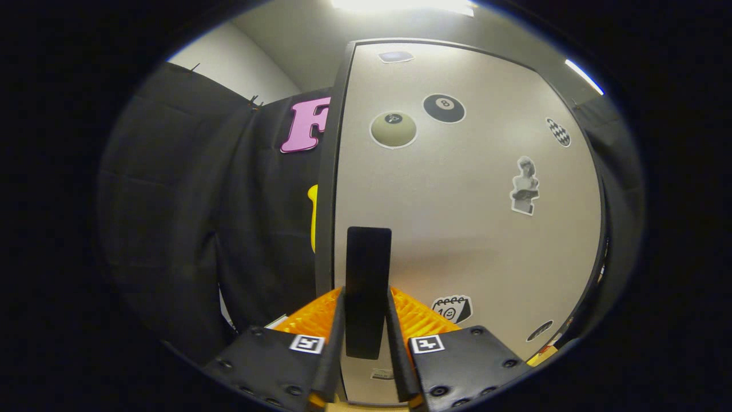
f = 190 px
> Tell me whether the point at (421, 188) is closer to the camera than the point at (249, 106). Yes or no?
Yes.
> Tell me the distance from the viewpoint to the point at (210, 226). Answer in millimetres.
599
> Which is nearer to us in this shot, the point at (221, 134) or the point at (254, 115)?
point at (221, 134)
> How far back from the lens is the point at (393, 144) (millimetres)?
156
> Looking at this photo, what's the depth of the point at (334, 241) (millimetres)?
155
